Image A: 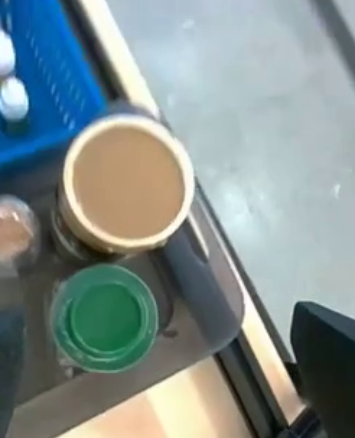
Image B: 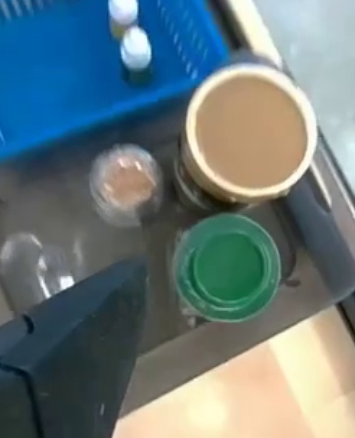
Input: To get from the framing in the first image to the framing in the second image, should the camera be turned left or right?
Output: left
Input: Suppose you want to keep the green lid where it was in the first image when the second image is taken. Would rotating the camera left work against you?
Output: yes
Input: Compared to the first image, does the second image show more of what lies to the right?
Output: no
